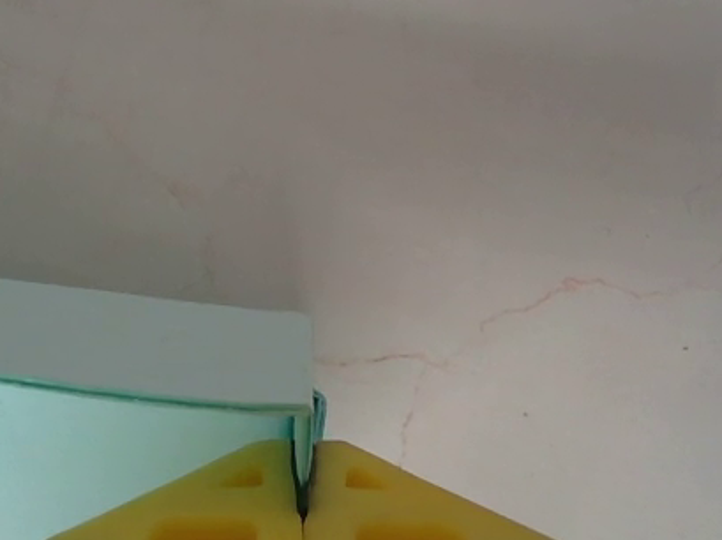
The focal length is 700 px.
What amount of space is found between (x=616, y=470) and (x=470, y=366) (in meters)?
0.055

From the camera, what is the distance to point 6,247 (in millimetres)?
199

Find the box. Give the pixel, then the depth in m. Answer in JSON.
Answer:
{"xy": [2, 480], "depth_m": 0.118}

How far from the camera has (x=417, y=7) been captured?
0.664 feet

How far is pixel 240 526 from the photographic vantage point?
0.071 metres

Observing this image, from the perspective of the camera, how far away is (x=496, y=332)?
21.3cm

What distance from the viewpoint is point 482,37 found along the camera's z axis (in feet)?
0.671

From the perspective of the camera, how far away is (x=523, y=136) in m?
0.208

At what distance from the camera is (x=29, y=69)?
195 millimetres

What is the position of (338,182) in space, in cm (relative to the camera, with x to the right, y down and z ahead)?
(-0.7, -2.6, 20.5)

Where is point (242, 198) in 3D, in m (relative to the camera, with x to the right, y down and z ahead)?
(-0.035, -0.021, 0.203)

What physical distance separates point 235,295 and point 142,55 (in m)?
0.076

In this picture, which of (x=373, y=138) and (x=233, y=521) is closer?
(x=233, y=521)

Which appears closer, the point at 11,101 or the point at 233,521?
the point at 233,521

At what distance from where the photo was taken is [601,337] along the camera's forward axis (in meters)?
0.215

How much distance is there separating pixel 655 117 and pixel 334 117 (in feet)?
0.312

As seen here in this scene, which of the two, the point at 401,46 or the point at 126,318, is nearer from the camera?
the point at 126,318

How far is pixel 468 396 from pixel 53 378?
0.145 metres
